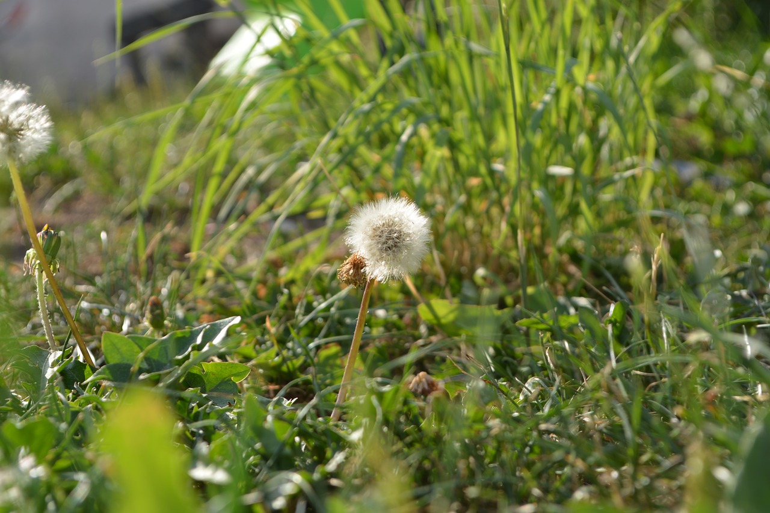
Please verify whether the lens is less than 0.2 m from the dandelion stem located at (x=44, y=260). no
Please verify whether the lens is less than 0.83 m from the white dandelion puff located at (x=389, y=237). yes
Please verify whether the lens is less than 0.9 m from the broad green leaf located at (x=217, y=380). yes
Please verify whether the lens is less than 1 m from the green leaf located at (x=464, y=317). yes
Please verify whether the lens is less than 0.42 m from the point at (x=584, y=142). no
